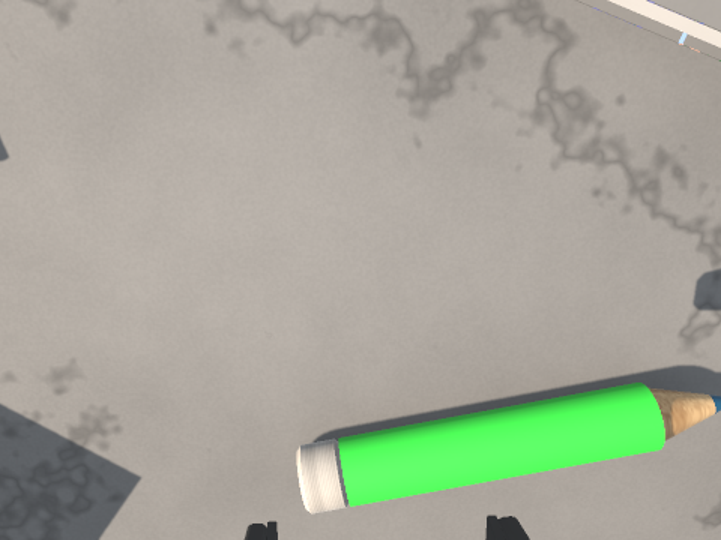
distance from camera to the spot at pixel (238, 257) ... 6 in.
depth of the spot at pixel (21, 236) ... 5 in.
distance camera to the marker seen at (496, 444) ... 6 in.
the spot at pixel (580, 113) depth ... 5 in.
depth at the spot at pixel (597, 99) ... 5 in.
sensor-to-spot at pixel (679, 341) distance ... 6 in.
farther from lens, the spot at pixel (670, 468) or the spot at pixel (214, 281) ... The spot at pixel (670, 468).
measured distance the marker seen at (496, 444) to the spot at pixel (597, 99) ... 3 in.
